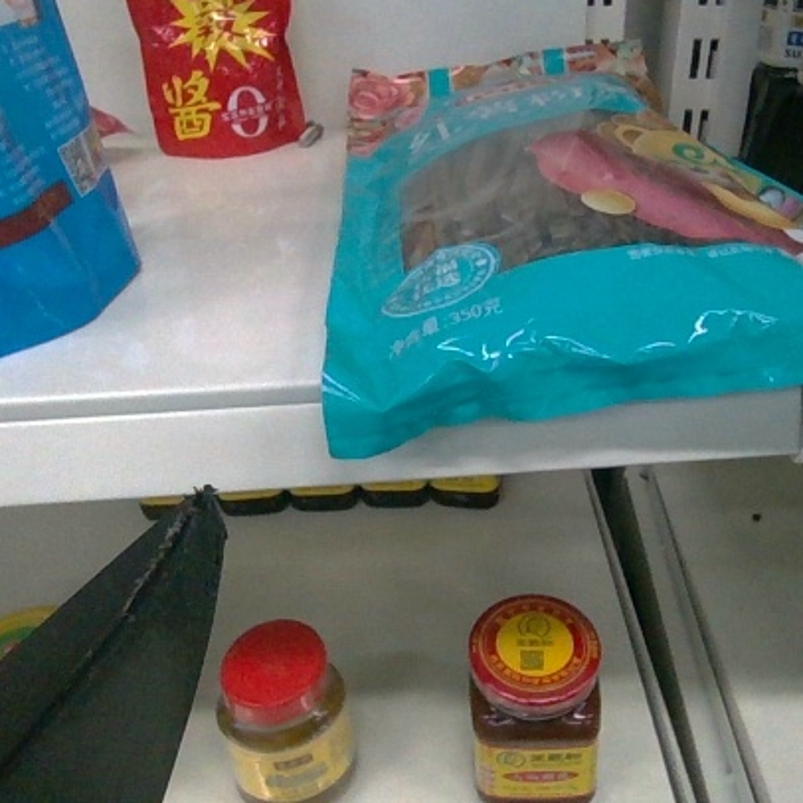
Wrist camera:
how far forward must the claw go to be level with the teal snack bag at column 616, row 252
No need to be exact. Roughly 17 centimeters.
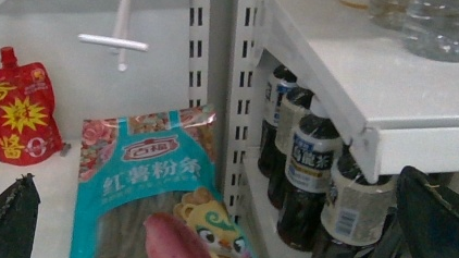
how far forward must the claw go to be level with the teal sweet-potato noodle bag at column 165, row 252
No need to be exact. Roughly 22 centimeters.
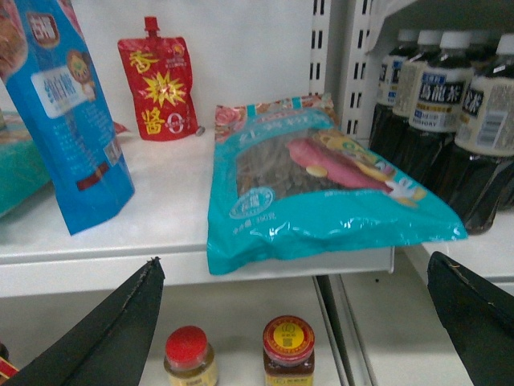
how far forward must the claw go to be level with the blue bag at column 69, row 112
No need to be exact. Roughly 20 centimeters.
